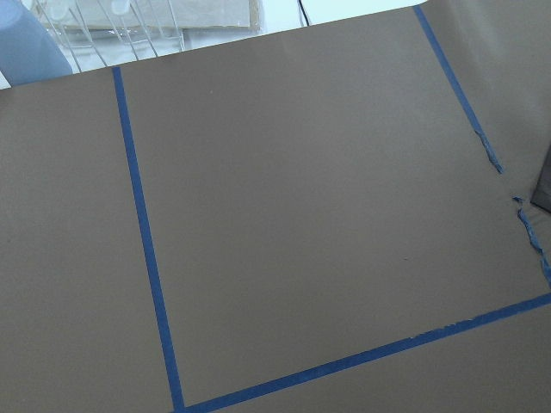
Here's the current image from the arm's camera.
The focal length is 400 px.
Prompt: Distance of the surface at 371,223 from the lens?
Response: about 43.9 cm

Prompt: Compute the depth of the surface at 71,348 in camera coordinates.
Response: about 38.9 cm

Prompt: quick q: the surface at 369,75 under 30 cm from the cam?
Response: no

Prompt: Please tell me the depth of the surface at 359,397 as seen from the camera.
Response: about 38.3 cm

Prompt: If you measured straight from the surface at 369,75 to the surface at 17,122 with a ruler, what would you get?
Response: about 42.5 cm

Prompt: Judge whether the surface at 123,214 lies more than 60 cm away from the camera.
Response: no

